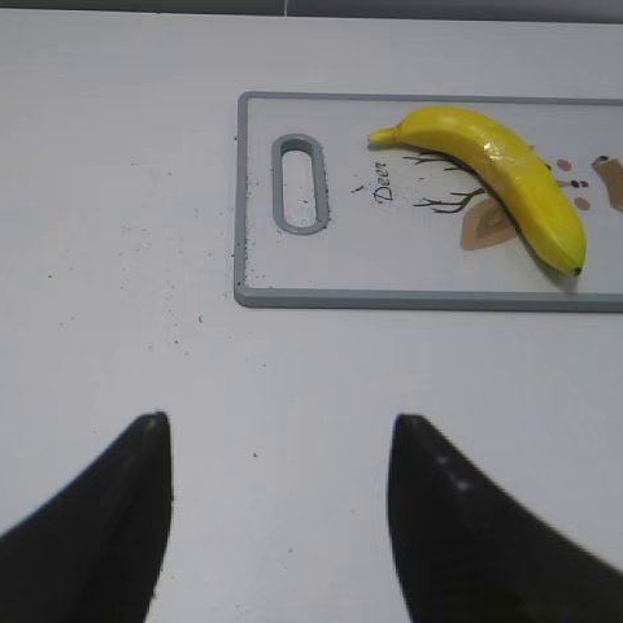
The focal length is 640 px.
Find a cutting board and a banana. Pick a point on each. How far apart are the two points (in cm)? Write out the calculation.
Cutting board: at (400, 230), depth ≈ 45.6 cm
Banana: at (466, 135), depth ≈ 47.9 cm
Gap across the image ≈ 9.1 cm
Depth gap = 47.9 − 45.6 = 2.3 cm
Total distance = √(gap across the image² + depth gap²) = √(9.1² + 2.3²) = 9.4 cm
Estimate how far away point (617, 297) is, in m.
0.414
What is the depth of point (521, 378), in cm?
38.3
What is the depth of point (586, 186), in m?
0.482
